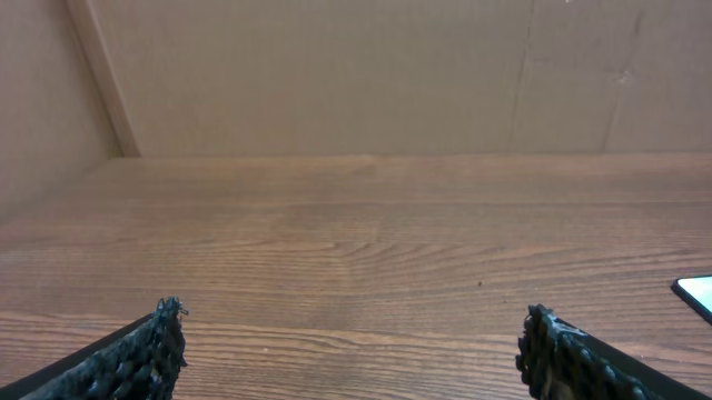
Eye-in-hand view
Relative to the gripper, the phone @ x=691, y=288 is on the right.
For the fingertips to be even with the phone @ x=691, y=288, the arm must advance 17.5 cm.
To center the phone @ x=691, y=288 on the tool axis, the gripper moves 29.0 cm right and 13.2 cm down.
